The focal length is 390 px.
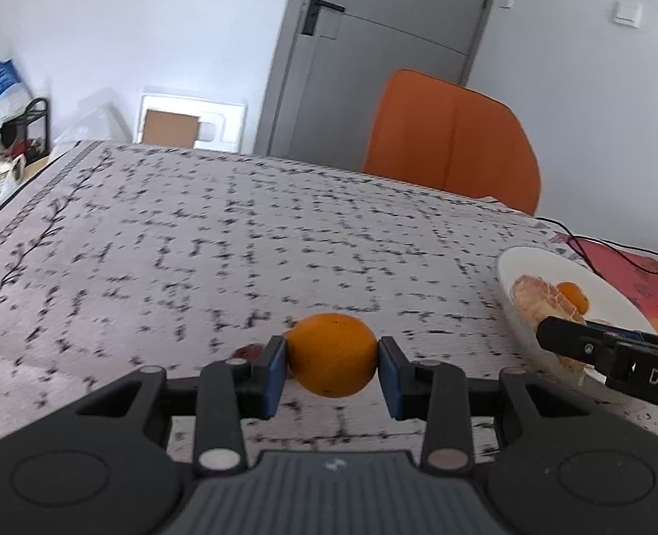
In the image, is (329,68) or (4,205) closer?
(4,205)

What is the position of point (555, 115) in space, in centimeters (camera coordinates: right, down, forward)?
(76.7, -51.0, 108.4)

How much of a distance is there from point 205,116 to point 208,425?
1655mm

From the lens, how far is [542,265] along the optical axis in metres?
0.356

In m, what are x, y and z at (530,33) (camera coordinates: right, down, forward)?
(0.785, -0.906, 1.173)

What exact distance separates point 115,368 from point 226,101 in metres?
1.561

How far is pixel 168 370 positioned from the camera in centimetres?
19.1

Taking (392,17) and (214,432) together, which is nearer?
(214,432)

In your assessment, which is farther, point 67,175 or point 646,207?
point 646,207

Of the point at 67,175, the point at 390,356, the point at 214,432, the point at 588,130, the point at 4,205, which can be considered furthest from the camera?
the point at 588,130

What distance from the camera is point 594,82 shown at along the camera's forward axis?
0.901m

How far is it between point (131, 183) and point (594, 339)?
0.391 metres

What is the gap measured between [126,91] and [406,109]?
1302 millimetres

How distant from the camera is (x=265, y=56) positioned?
142.4 centimetres

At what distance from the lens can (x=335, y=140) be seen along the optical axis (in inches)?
65.96

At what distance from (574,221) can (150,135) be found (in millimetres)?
1628

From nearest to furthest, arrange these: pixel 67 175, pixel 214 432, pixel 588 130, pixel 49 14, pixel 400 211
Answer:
pixel 214 432, pixel 67 175, pixel 400 211, pixel 588 130, pixel 49 14

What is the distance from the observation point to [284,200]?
0.389m

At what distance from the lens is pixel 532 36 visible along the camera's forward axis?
3.807 ft

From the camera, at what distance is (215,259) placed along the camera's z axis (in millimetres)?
276

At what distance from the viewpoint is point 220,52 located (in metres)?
1.381

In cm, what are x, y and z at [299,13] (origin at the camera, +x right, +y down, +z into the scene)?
(-12.5, -102.0, 132.9)

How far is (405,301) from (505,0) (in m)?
1.705
